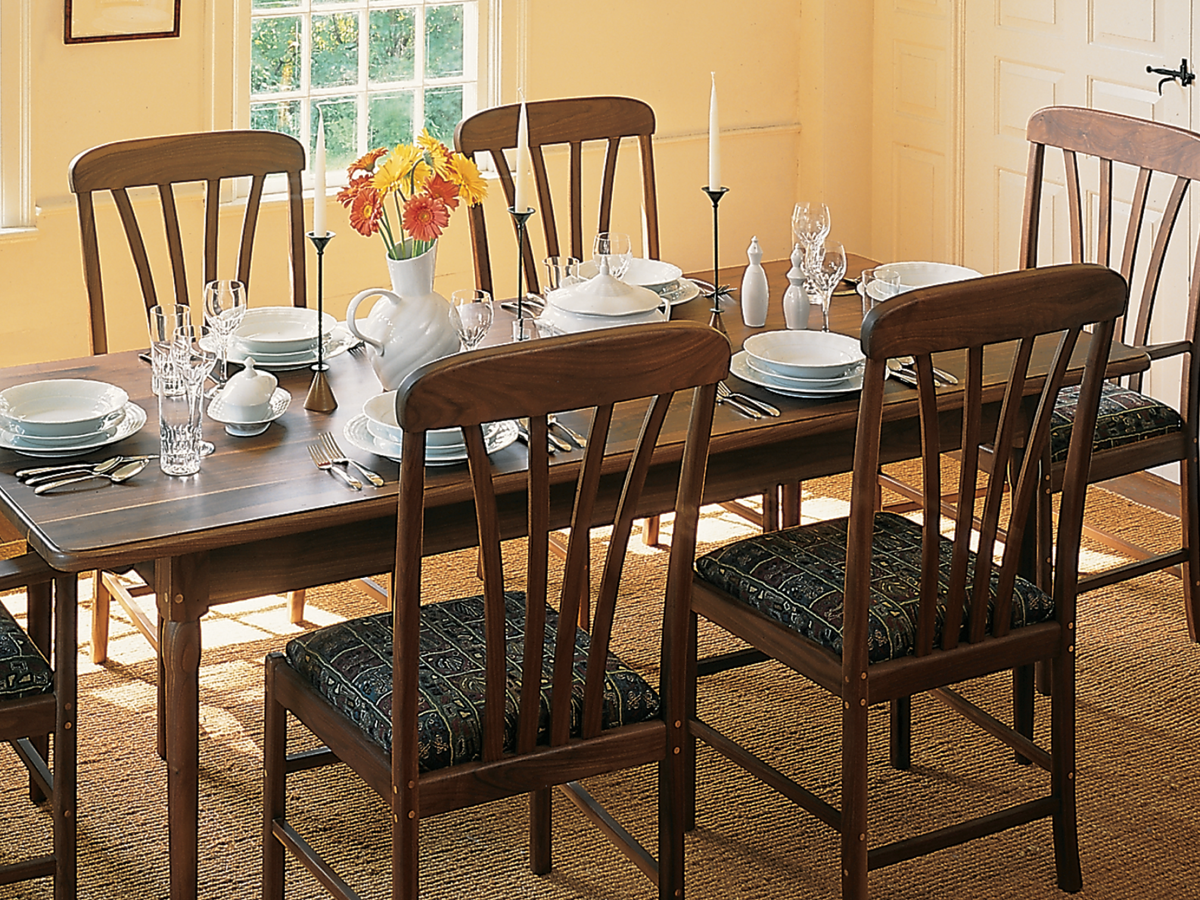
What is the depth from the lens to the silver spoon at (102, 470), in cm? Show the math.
Edges: (24, 482), (151, 457)
Physical size across the view: about 19.1 cm
Size in the image = sqrt((151 - 24)^2 + (482 - 457)^2) = 129 px
Focal length: about 1890 px
Distance = focal length * physical size / size in the image = 1890 * 19.1 / 129 = 279.8 cm
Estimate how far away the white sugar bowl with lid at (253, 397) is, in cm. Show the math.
Edges: (275, 377), (225, 430)
Physical size across the view: about 11.4 cm
Size in the image = sqrt((275 - 225)^2 + (430 - 377)^2) = 73 px
Distance = focal length * physical size / size in the image = 1890 * 11.4 / 73 = 295.2 cm
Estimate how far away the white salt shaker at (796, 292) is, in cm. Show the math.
Edges: (796, 245), (796, 329)
Physical size across the view: about 15.5 cm
Size in the image = 329 - 245 = 84 px
Distance = focal length * physical size / size in the image = 1890 * 15.5 / 84 = 348.8 cm
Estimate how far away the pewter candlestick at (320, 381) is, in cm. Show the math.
Edges: (321, 230), (321, 413)
Physical size across the view: about 30.1 cm
Size in the image = 413 - 230 = 183 px
Distance = focal length * physical size / size in the image = 1890 * 30.1 / 183 = 310.9 cm
